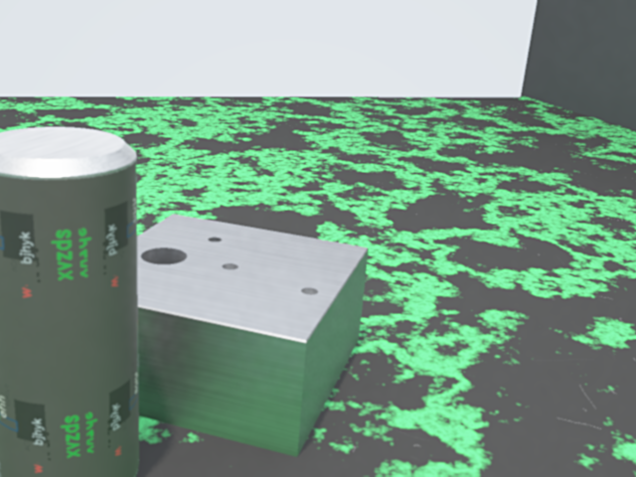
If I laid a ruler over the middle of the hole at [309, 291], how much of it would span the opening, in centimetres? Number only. 0.8
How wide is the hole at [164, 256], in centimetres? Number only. 2.3
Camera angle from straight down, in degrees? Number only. 70
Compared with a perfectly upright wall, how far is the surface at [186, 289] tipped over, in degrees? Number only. 90
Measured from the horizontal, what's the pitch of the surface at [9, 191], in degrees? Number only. 90
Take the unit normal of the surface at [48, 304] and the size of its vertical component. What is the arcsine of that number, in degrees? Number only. 0
